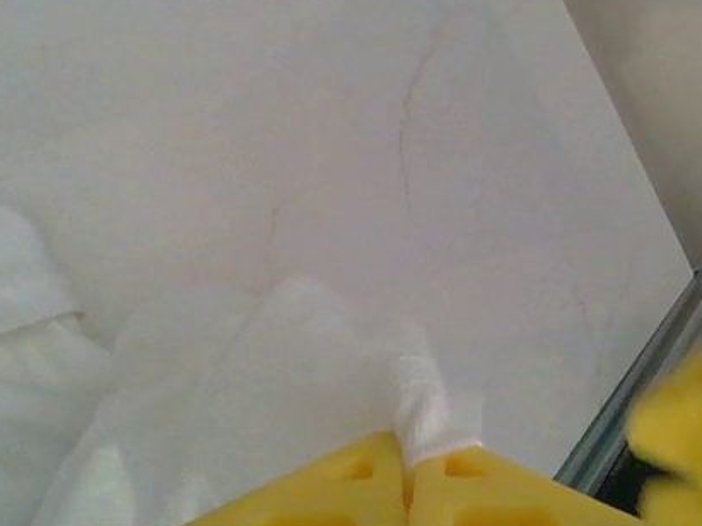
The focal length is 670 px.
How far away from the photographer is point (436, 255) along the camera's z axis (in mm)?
460

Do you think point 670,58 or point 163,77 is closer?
point 163,77

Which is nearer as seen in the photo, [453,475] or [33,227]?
[453,475]

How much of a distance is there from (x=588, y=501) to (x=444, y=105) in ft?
1.476

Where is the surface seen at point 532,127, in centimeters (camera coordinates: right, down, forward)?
(15.3, -11.5, 55.4)

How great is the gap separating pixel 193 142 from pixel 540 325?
0.292 m

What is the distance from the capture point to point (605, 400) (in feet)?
1.771

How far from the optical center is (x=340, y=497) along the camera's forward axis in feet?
0.248

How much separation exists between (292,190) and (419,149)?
11.4 centimetres

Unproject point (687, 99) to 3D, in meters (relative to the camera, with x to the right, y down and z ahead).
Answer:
(0.346, -0.167, 0.657)

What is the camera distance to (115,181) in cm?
34.0

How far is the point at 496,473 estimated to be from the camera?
3.11 inches

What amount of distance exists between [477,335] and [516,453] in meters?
0.086

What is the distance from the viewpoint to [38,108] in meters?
0.326

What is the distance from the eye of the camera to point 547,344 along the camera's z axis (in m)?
0.510

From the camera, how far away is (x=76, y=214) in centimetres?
32.6

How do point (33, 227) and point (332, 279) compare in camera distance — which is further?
point (332, 279)
